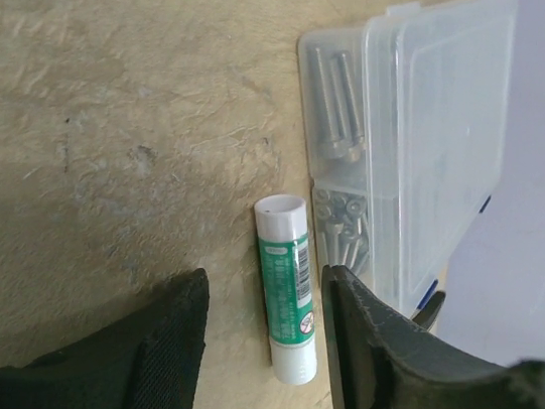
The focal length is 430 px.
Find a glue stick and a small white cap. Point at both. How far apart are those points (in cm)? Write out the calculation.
Glue stick: at (280, 209), depth ≈ 16.1 cm
Small white cap: at (295, 360), depth ≈ 18.0 cm
Offset in the image plane ≈ 6.4 cm
Depth offset = 18.0 − 16.1 = 1.9 cm
Total distance = √(offset in the image plane² + depth offset²) = √(6.4² + 1.9²) = 6.7 cm
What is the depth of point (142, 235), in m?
0.128
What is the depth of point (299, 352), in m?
0.180
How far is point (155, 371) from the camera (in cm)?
8.2
